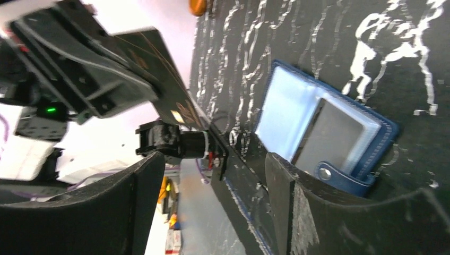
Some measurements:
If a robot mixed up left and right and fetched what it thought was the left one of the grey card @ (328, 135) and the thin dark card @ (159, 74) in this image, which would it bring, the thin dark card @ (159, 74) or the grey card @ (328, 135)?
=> The grey card
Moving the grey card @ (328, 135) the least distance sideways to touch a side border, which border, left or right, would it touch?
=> Right
